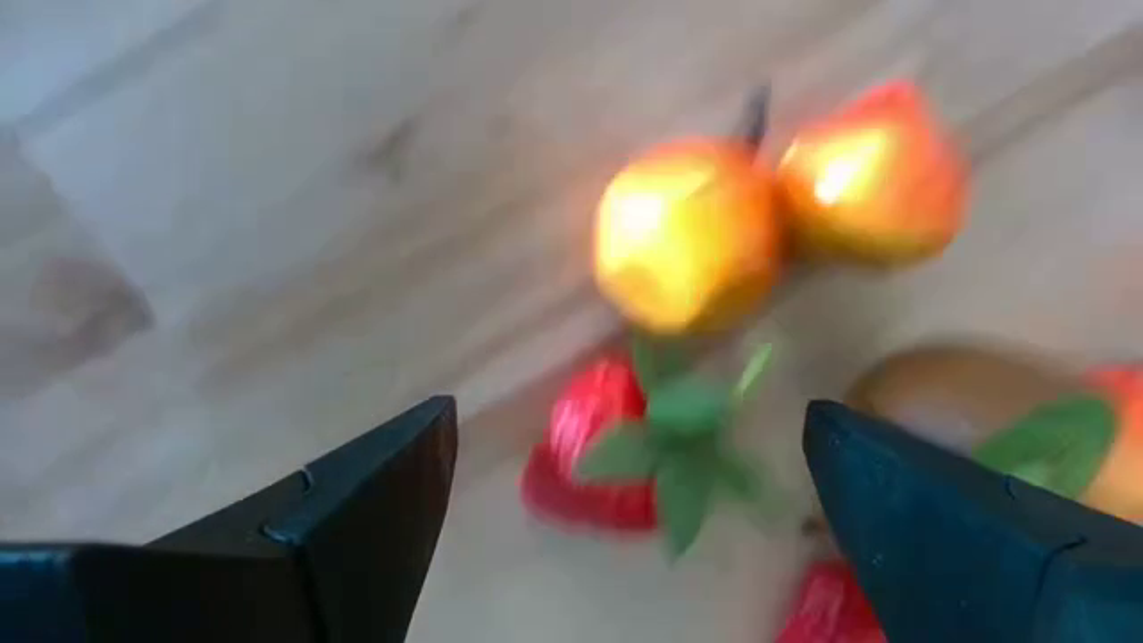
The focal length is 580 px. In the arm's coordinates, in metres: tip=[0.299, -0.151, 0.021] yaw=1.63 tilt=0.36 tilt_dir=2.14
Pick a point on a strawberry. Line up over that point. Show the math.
Strawberry: pixel (604, 458)
Where the gripper would land: (628, 426)
Gap right in the picture ~ -0.010 m
Gap up in the picture ~ 0.001 m
Picture right, in the arm's axes = (cos(yaw), sin(yaw)) = (cos(1.63), sin(1.63)) = (-0.059, 0.998)
Picture up, in the arm's axes = (-sin(yaw), cos(yaw)) = (-0.998, -0.059)
Move = gap right * picture right + gap up * picture up = -0.010 * (-0.059, 0.998) + 0.001 * (-0.998, -0.059) = (0.000, -0.010) m
Target = tip + move = (0.299, -0.151) + (0.000, -0.010) = (0.299, -0.161) m
Length of the move = sqrt(0.000**2 + (-0.010)**2) = 0.010 m
Already lined up (within 0.02 m)? 0.010 < 0.02, so yes
